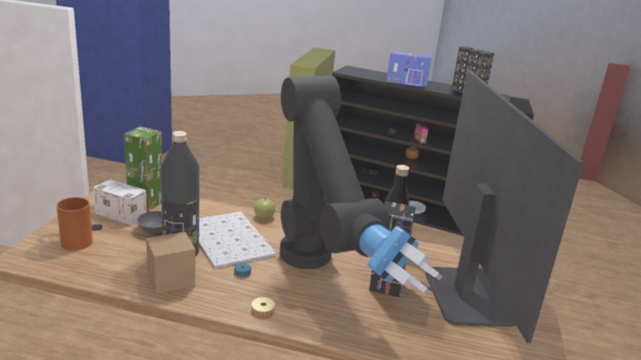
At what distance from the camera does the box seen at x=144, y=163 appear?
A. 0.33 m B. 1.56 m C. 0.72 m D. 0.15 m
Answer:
B.
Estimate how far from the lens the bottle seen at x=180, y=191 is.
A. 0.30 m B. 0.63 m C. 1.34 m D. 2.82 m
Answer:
C.
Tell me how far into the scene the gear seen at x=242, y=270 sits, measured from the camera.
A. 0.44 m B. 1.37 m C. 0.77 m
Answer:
B.
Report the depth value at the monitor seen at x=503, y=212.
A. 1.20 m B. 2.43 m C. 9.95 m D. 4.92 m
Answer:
A.
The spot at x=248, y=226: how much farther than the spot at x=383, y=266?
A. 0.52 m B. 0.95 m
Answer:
A.
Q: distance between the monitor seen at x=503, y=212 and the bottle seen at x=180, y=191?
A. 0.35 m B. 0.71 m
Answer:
B.
